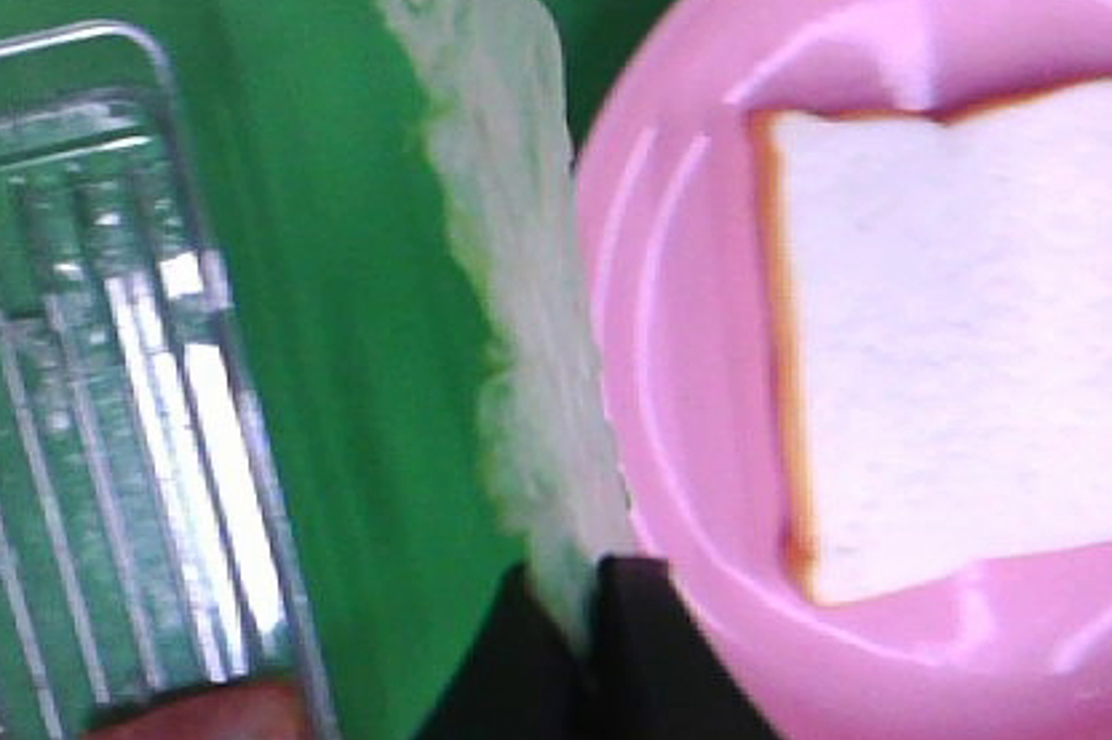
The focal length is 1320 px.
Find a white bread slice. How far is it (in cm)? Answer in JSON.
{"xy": [1067, 311], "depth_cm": 28.1}
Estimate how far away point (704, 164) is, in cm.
28.8
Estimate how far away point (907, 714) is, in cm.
30.0
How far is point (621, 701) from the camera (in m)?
0.093
